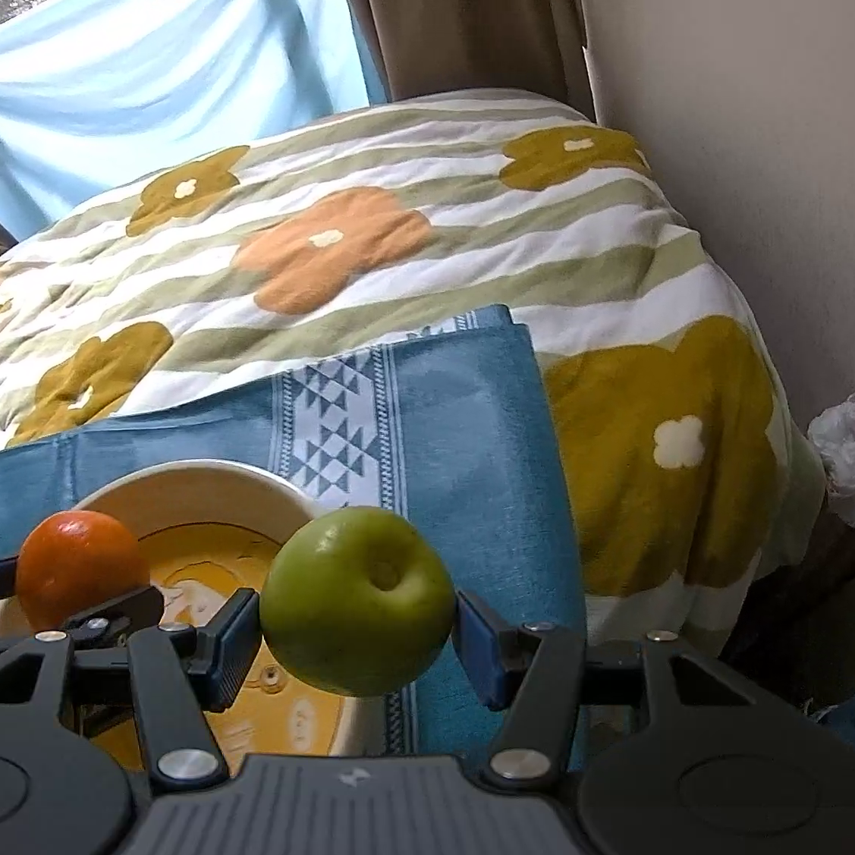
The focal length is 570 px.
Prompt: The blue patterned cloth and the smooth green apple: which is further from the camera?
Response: the blue patterned cloth

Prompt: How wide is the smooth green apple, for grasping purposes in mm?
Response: 46 millimeters

